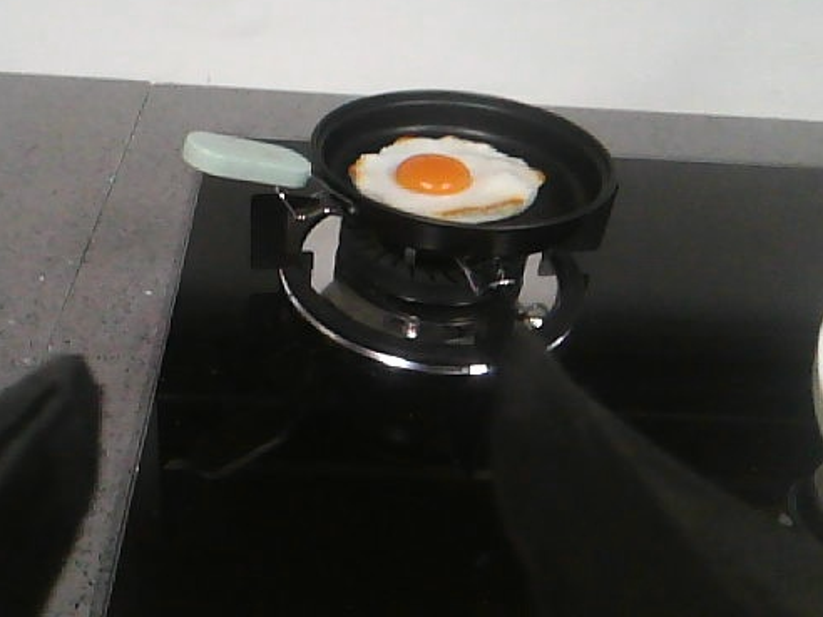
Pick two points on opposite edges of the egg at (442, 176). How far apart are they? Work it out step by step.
Physical span ≈ 9.9 cm
Endpoints: (357, 160), (534, 195)
Span in the image = √((534 - 357)² + (195 - 160)²) = 180 px
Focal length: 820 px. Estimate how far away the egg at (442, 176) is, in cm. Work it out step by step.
Distance = focal length × physical span / span in the image = 820 × 9.9 / 180 = 45.1 cm
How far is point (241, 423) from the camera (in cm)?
39.0
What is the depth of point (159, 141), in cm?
62.2
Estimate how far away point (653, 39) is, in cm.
69.9
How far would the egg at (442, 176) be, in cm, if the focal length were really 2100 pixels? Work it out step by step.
Distance = focal length × physical span / span in the image = 2100 × 9.9 / 180 = 115.5 cm
